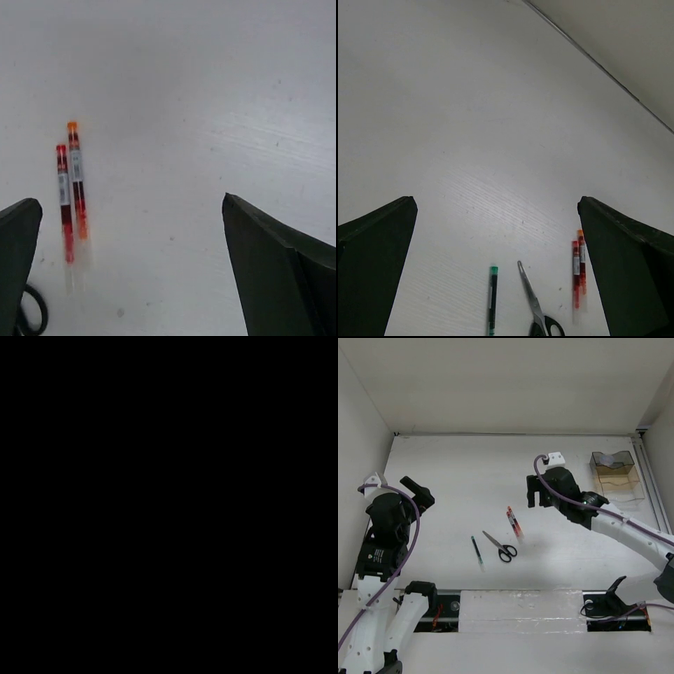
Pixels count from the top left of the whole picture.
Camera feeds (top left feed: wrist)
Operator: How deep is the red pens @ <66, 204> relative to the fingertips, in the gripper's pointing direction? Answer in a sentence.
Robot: The forward offset of the red pens @ <66, 204> from the gripper's fingertips along the gripper's axis is 9.7 centimeters.
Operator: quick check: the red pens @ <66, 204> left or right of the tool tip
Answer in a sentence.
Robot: Relative to the gripper, the red pens @ <66, 204> is on the left.
